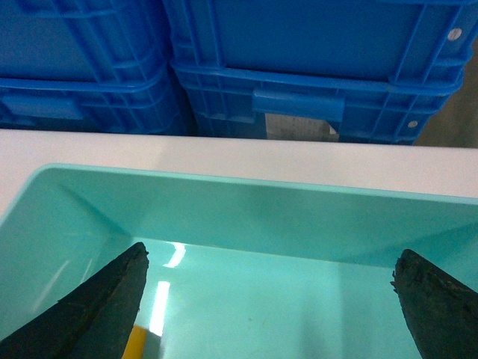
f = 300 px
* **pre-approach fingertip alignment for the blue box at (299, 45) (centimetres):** 4.3 right and 4.3 up
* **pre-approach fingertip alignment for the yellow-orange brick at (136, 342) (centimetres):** 9.0 left and 14.0 down
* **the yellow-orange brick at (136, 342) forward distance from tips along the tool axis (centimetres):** 5.5
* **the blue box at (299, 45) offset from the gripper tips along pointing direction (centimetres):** 26.4
